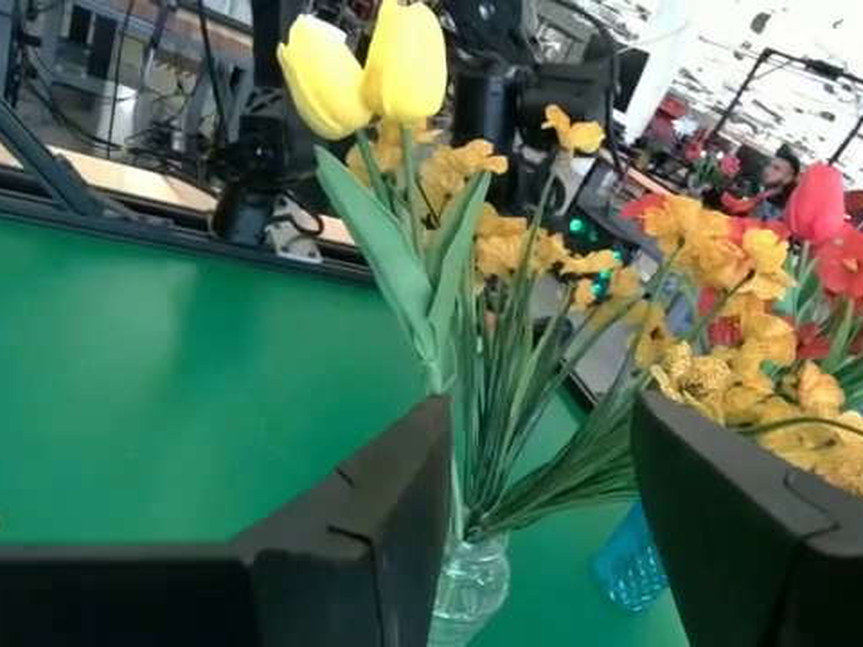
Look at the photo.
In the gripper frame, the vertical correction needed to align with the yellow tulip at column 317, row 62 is 7cm up.
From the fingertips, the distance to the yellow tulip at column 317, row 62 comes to 20cm.
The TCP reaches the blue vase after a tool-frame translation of 9cm right, 26cm down and 24cm forward.
